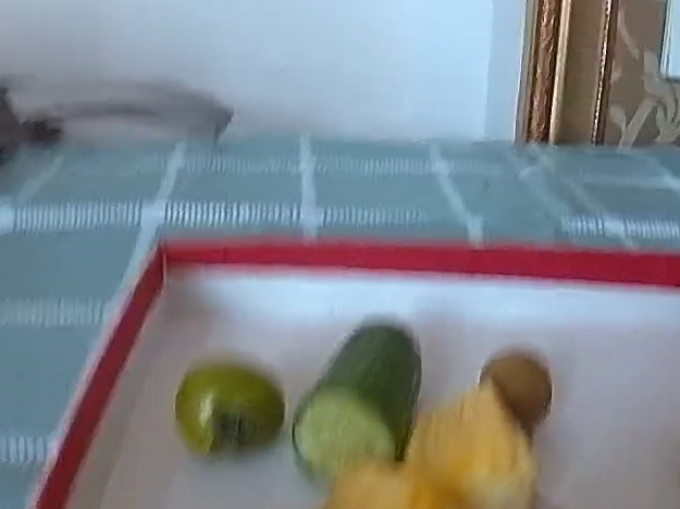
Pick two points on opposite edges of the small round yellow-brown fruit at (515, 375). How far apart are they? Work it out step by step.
Actual size ≈ 2.6 cm
Endpoints: (498, 355), (548, 412)
Apparent size = sqrt((548 - 498)^2 + (412 - 355)^2) = 76 px
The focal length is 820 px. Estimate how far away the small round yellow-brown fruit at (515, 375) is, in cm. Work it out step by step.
Depth = focal length * actual size / apparent size = 820 * 2.6 / 76 = 28.1 cm
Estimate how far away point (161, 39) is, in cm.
70.0
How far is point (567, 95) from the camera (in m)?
0.66
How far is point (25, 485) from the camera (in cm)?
24.9
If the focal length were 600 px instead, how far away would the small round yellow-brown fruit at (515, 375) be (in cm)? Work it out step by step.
Depth = focal length * actual size / apparent size = 600 * 2.6 / 76 = 20.5 cm
